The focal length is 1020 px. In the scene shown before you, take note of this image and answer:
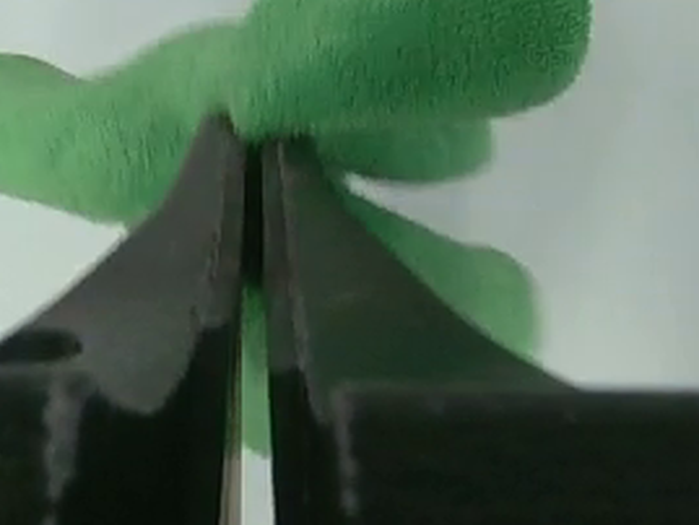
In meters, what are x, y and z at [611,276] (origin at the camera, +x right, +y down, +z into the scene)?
(0.113, 0.005, 0.459)

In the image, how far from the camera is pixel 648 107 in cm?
47.7

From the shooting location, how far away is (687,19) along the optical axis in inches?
19.08

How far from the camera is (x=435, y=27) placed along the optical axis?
14.1cm

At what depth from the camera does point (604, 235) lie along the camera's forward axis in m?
0.465

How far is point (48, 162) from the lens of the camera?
169 mm

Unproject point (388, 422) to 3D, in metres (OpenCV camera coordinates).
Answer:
(0.001, 0.006, 0.041)

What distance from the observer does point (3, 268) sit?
526 millimetres

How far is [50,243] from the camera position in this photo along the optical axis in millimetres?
523

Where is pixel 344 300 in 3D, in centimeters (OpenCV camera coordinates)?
(-0.1, 0.3, 8.5)

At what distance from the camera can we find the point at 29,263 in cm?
52.3

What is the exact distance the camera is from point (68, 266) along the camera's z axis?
517mm
